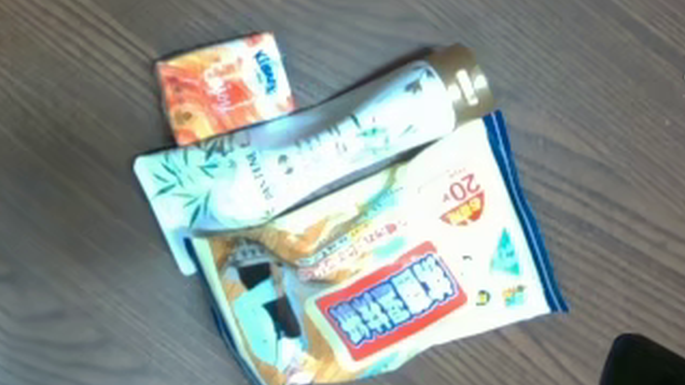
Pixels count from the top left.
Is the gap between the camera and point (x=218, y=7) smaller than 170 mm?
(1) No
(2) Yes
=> (1)
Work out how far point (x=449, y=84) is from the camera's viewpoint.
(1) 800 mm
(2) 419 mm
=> (2)
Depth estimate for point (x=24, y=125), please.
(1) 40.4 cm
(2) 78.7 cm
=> (1)
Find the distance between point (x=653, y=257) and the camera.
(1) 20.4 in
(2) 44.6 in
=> (1)
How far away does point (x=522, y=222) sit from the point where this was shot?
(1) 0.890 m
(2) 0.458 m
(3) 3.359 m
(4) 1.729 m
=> (2)
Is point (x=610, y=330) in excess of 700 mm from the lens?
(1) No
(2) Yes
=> (1)
